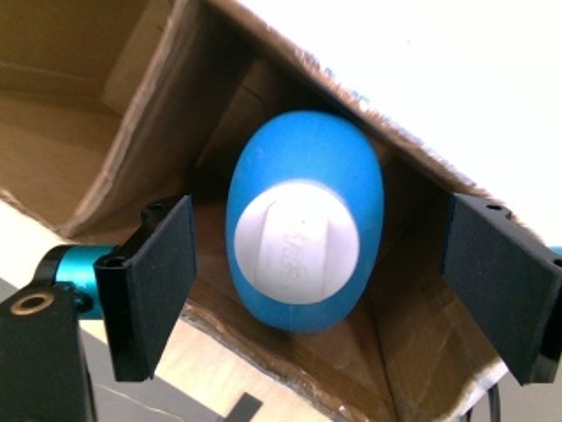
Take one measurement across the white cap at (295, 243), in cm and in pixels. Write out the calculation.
Physical size ≈ 3.2 cm
Edge pixels: (243, 270), (350, 217)
Size in pixels = sqrt((350 - 243)^2 + (270 - 217)^2) = 119 px
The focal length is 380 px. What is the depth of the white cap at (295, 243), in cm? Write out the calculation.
Depth = focal length * physical size / size in pixels = 380 * 3.2 / 119 = 10.2 cm
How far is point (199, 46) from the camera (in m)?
0.139
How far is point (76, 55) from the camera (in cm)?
23.5
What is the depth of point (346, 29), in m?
0.264
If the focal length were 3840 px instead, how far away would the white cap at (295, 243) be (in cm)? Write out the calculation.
Depth = focal length * physical size / size in pixels = 3840 * 3.2 / 119 = 103.3 cm
